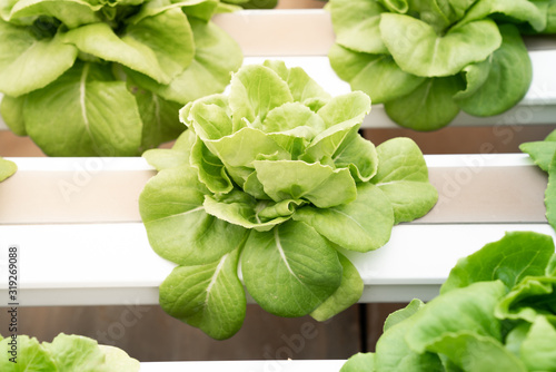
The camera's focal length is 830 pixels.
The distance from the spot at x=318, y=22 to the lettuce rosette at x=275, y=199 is 24.0 cm.
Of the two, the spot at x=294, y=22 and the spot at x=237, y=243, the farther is the spot at x=294, y=22.
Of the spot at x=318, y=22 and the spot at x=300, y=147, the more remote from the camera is the spot at x=318, y=22.
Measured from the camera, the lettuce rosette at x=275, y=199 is 64.1 cm away.
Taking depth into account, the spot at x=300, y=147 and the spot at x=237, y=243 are 9.4 cm apart.
